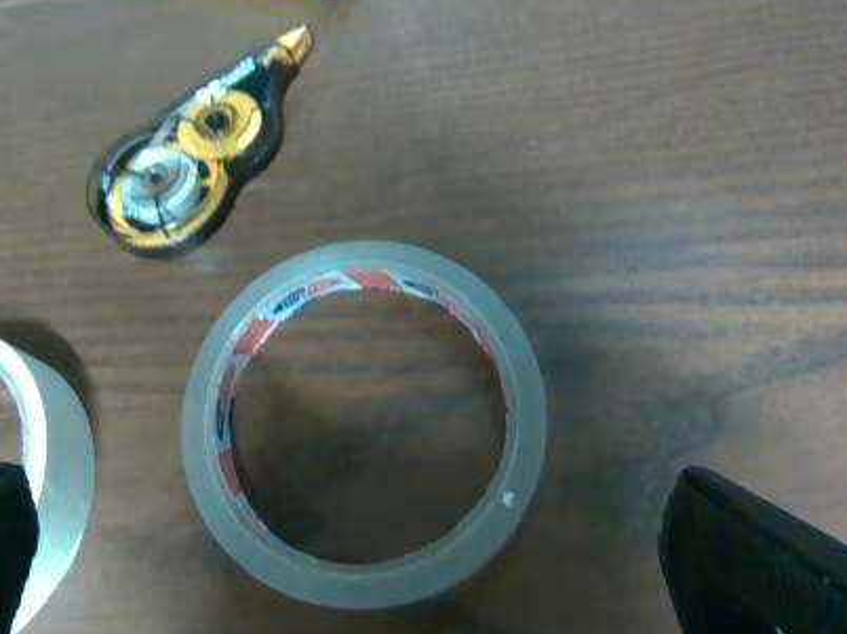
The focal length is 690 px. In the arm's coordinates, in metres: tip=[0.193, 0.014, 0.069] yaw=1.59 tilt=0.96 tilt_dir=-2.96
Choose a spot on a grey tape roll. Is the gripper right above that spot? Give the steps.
Grey tape roll: pixel (367, 264)
Where the gripper would land: (405, 552)
Error right in the image ≈ -0.009 m
Error up in the image ≈ 0.075 m
Image right, in the arm's axes = (cos(yaw), sin(yaw)) = (cos(1.59), sin(1.59)) = (-0.019, 1.000)
Image up, in the arm's axes = (-sin(yaw), cos(yaw)) = (-1.000, -0.019)
Move = error right × image right + error up × image up = -0.009 × (-0.019, 1.000) + 0.075 × (-1.000, -0.019) = (-0.075, -0.010) m
New position = tip + move = (0.193, 0.014) + (-0.075, -0.010) = (0.118, 0.004) m
Length of the move = √((-0.075)² + (-0.010)²) = 0.076 m
Lined up (within 0.02 m)? 0.076 ≥ 0.02, so no
